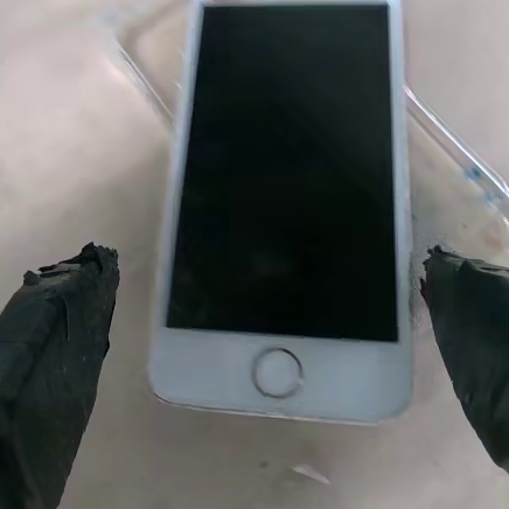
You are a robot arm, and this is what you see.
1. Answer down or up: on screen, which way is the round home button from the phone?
Down.
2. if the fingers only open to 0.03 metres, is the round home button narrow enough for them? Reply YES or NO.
YES.
